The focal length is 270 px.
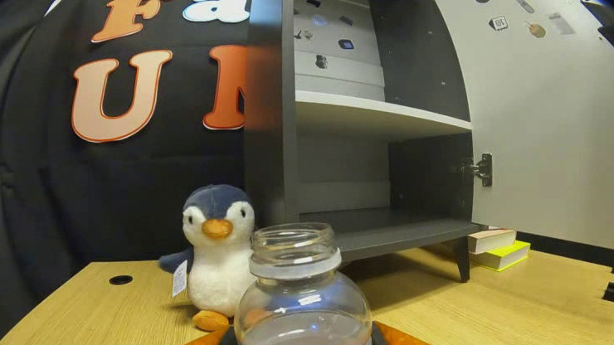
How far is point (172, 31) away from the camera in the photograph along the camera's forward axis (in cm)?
63.2

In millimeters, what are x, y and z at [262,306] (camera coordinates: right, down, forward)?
(-19, 65, 99)

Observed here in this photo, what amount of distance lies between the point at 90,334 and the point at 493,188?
2.214 ft

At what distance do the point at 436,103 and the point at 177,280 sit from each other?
1.959 ft

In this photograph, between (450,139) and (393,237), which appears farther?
(450,139)

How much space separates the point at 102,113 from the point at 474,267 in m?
1.039

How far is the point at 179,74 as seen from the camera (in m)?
0.626

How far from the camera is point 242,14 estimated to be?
0.709m

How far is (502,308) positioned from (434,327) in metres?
0.141

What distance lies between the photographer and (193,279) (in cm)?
32.2

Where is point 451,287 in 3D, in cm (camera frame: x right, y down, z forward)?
(27.5, 23.1, 39.8)

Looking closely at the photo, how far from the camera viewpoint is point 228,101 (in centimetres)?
65.6

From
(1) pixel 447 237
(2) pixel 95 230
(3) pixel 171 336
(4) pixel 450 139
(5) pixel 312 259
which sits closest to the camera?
(5) pixel 312 259

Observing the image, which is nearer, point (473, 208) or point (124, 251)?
point (473, 208)

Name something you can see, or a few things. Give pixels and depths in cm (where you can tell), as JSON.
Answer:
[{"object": "plush penguin", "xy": [216, 247], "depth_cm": 33.1}, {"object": "grey cabinet", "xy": [271, 114], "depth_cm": 32.7}, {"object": "table", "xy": [515, 323]}]

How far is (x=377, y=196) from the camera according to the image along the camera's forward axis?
0.615 metres

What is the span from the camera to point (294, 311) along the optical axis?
0.095 m

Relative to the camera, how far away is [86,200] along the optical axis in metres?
0.549
